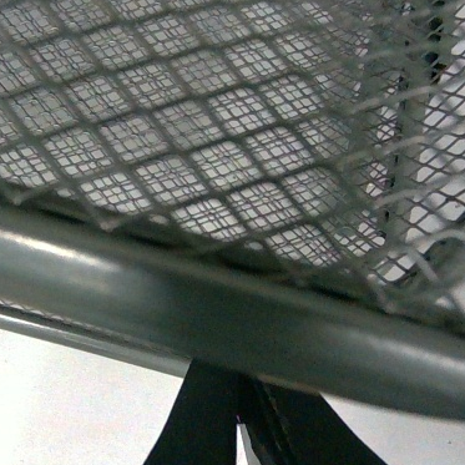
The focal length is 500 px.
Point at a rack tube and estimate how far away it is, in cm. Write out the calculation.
Position in the image: (81, 268)
Edge pixels: (151, 344), (175, 258)
Size in pixels = √((175 - 151)² + (344 - 258)²) = 89 px
Real size ≈ 1.2 cm
Depth = focal length × real size / size in pixels = 500 × 1.2 / 89 = 6.7 cm
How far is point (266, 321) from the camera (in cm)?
6.2
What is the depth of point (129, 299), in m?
0.062
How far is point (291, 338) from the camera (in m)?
0.062
